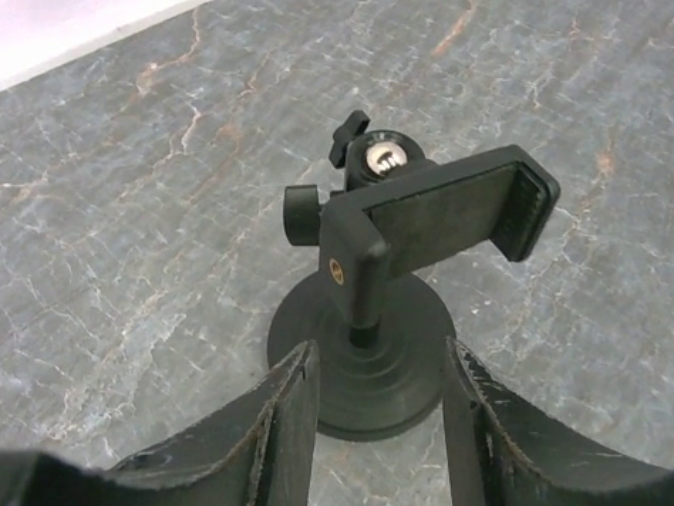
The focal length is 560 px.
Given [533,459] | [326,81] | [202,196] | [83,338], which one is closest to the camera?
[533,459]

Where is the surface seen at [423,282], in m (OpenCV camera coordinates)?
(0.054, 0.018, 0.344)

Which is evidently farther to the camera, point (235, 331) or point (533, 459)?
point (235, 331)

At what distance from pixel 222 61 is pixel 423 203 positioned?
0.356 metres

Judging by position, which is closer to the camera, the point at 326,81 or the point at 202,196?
the point at 202,196

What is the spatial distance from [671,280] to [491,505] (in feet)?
1.148

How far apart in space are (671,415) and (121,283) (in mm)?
347

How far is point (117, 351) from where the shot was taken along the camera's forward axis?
1.110ft

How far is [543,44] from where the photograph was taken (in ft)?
1.566

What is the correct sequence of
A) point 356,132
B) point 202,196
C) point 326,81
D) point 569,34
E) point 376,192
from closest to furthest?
point 376,192, point 356,132, point 202,196, point 326,81, point 569,34

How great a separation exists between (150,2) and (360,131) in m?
0.386

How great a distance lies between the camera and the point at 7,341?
0.343 meters

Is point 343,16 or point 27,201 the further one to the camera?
point 343,16

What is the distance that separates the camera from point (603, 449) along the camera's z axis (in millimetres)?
75

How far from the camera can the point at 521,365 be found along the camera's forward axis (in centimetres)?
32.8

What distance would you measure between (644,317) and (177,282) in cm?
30.2

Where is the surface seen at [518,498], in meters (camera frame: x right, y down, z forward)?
(0.020, 0.027, 0.059)

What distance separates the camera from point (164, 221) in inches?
15.21

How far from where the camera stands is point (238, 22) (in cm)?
49.1

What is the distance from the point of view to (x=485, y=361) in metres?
0.330

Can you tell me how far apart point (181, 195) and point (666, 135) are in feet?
1.221

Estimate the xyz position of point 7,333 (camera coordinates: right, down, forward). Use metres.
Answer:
(-0.196, 0.048, 0.346)

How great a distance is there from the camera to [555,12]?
500mm
